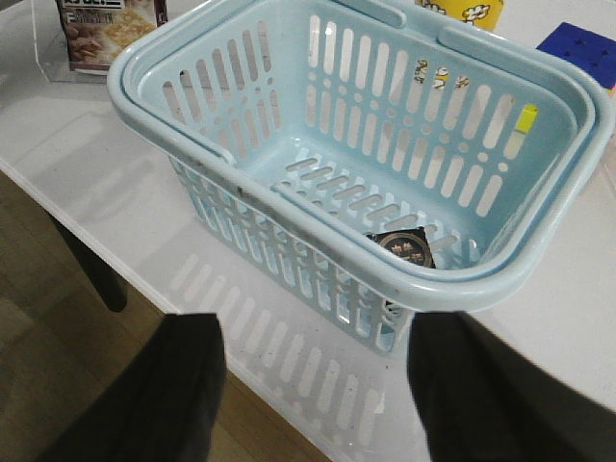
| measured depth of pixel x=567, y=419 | 69mm |
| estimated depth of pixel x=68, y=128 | 581mm |
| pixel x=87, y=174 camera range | 535mm |
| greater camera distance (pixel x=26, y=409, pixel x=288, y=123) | pixel x=26, y=409 |
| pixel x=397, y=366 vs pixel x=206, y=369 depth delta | 307mm |
